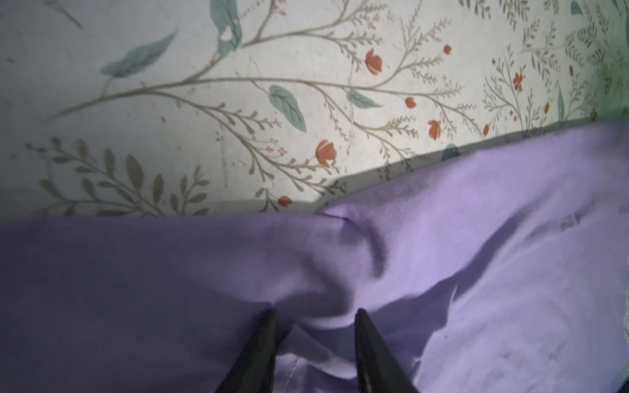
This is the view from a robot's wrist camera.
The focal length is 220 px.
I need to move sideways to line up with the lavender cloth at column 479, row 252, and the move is 12 centimetres right.
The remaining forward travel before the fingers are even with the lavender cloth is 6 centimetres.
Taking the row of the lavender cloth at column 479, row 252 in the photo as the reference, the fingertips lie below it.
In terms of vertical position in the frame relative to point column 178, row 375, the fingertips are further up.
